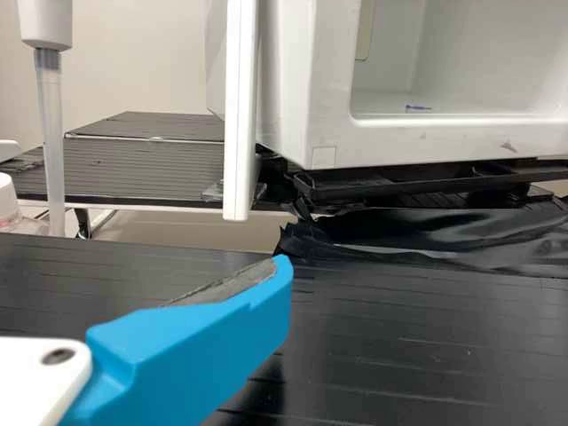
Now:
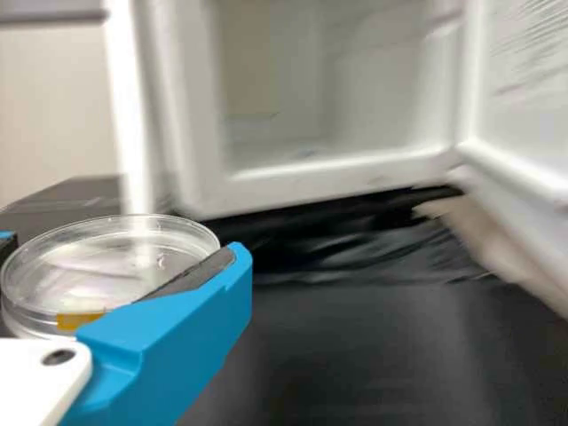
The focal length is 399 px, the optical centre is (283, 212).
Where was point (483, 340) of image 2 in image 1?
out of view
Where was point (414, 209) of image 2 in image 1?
[536, 184]
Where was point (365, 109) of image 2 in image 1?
[477, 63]
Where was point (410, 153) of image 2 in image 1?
[544, 118]
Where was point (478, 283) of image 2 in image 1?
out of view
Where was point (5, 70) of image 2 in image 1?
out of view
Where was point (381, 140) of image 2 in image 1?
[493, 101]
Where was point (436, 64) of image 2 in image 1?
out of view
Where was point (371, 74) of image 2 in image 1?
[493, 22]
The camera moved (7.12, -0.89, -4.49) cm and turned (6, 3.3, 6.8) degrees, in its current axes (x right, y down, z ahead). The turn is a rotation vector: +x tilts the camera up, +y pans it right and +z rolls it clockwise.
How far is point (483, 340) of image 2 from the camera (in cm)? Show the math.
In image 1: out of view, so can't triangulate
Depth ≈ 26.2 cm
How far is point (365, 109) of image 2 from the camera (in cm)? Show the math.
In image 1: (477, 63)
Lens distortion: small
Without the rotation = (477, 63) rotated by (-6, -3.3, -6.8) degrees = (428, 93)
Disparity in x = 428 − 365 = 63 px
Pixels from centre = 428 − 283 = 145 px
Depth = (focal length × move right − pixels from centre × move ahead) / disparity = (399 × 7.12 − 145 × (-4.49)) / 63 = (2840.88 − (-651.05)) / 63 = 3491.93 / 63 = 55.4 cm
